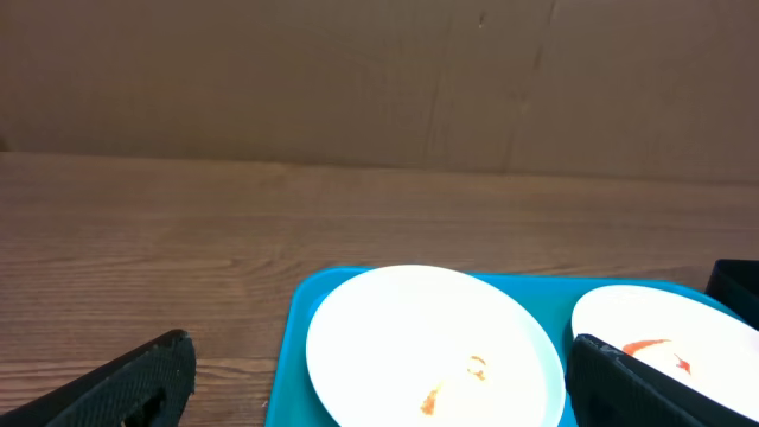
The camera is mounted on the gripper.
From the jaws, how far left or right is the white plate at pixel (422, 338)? 1.3 inches to the right
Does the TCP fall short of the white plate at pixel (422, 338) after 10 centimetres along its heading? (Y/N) Y
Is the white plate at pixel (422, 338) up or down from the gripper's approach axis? down
